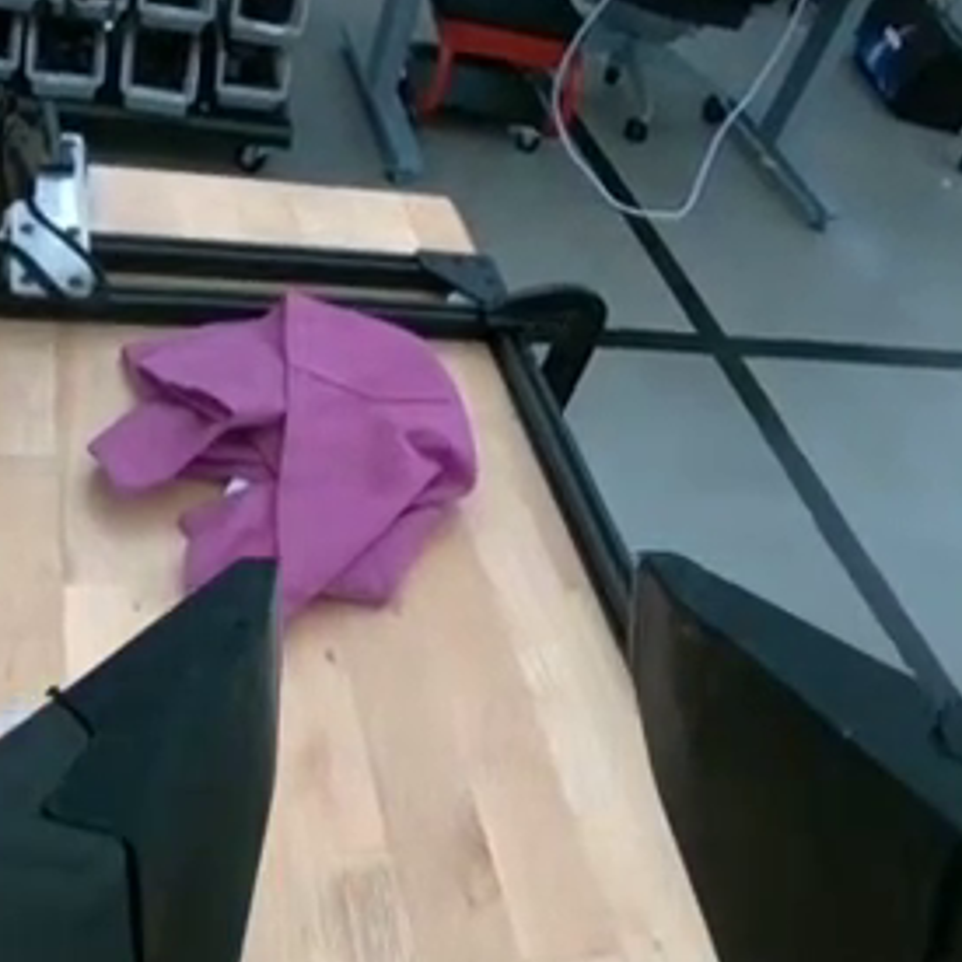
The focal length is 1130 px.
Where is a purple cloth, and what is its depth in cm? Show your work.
Position in the image: (295, 407)
Edges: (137, 406), (446, 509)
Size in the image = sqrt((446 - 137)^2 + (509 - 406)^2) = 326 px
Actual size: about 18.7 cm
Distance = focal length * actual size / size in the image = 1130 * 18.7 / 326 = 64.8 cm
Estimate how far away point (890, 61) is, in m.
3.776
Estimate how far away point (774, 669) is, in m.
0.078
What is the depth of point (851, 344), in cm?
259.4
